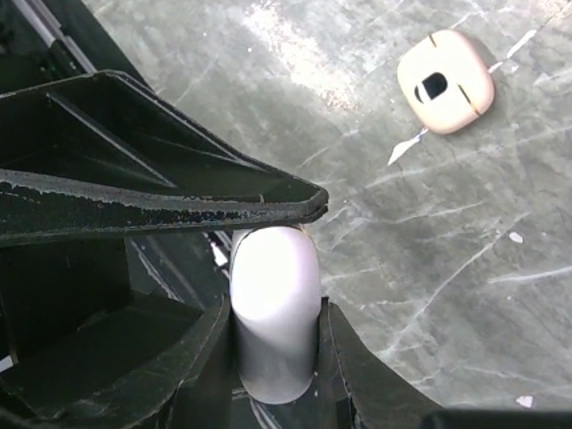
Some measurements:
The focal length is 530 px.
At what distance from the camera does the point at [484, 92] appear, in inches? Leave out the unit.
11.3
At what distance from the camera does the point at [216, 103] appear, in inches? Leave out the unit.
15.4
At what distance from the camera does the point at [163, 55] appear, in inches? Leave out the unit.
15.9
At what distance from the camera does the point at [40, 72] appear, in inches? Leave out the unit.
17.3
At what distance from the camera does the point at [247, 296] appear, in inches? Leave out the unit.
5.0
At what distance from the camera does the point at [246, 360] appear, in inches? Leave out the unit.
5.2
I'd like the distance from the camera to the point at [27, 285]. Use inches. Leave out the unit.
6.3
